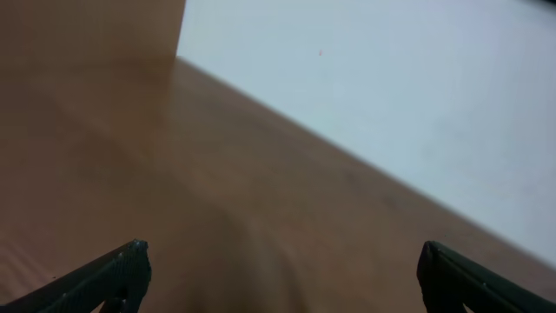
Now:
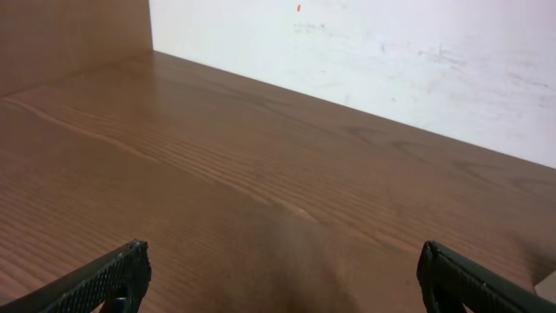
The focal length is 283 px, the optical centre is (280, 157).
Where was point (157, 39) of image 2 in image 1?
[182, 48]
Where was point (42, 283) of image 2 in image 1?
[33, 276]
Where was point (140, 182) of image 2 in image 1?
[143, 189]
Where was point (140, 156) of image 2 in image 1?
[147, 162]
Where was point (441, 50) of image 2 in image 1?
[445, 119]
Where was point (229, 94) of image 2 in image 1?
[241, 116]
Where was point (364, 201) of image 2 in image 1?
[350, 249]
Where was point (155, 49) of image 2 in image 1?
[178, 55]
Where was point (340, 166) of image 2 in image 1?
[333, 209]
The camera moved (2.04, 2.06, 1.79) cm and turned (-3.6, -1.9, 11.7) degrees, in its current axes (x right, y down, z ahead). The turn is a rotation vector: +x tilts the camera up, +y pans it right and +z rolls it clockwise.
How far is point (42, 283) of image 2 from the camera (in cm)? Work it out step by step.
In image 1: (33, 276)
Lens distortion: small
Corrected for the turn = (33, 276) rotated by (3.6, 1.9, -11.7) degrees = (81, 297)
Parallax in x = 81 - 42 = 39 px
Pixels from centre = 81 - 280 = -199 px
Depth = (focal length · move right - pixels from centre · move ahead) / parallax = (283 · 2.04 - (-199) · 1.79) / 39 = (577.32 - (-356.21)) / 39 = 933.53 / 39 = 23.9 cm
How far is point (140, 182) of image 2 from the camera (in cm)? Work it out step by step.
In image 1: (143, 189)
Lens distortion: small
Corrected for the turn = (143, 189) rotated by (3.6, 1.9, -11.7) degrees = (163, 196)
Parallax in x = 163 - 140 = 23 px
Pixels from centre = 163 - 280 = -117 px
Depth = (focal length · move right - pixels from centre · move ahead) / parallax = (283 · 2.04 - (-117) · 1.79) / 23 = (577.32 - (-209.43)) / 23 = 786.75 / 23 = 34.2 cm
